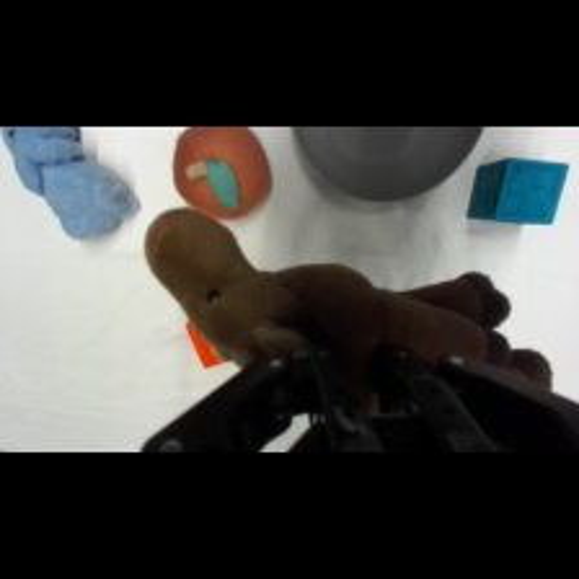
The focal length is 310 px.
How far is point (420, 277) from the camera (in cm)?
37.4
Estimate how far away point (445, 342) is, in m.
0.137
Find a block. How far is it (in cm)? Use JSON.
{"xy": [510, 189], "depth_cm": 30.0}
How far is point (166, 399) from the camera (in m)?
0.427
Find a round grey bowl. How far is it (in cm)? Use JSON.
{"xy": [370, 164], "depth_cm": 34.5}
